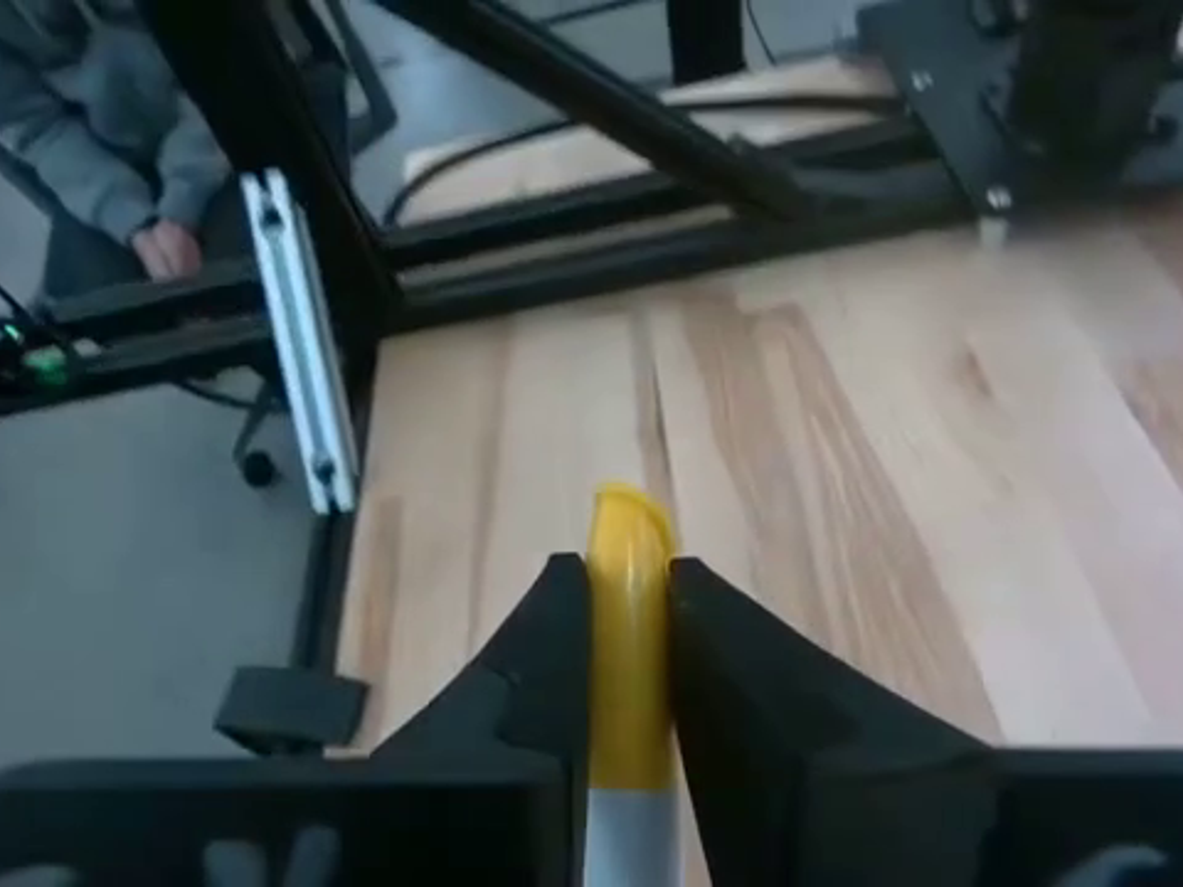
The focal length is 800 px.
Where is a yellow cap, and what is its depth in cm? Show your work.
Pixel: (632, 530)
Opposite edges: (628, 787), (631, 488)
Size in the image = sqrt((631 - 628)**2 + (787 - 488)**2) = 299 px
Physical size ~ 3.8 cm
Depth = focal length * physical size / size in the image = 800 * 3.8 / 299 = 10.2 cm
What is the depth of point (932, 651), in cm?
26.7
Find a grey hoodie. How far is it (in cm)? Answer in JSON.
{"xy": [89, 112], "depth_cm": 102.6}
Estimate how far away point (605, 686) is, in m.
0.094
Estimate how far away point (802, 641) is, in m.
0.079
